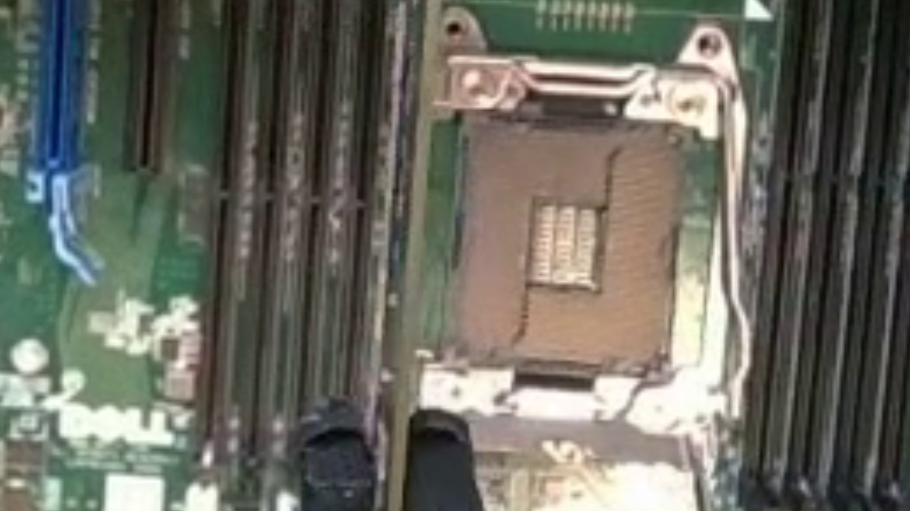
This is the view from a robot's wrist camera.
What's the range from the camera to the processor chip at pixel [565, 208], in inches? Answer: That's 12.2 in.
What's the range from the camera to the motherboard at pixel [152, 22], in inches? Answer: That's 12.0 in.
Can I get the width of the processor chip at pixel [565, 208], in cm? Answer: About 4.8 cm.
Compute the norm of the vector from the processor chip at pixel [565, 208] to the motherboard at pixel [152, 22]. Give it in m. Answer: Roughly 0.101 m in a straight line.
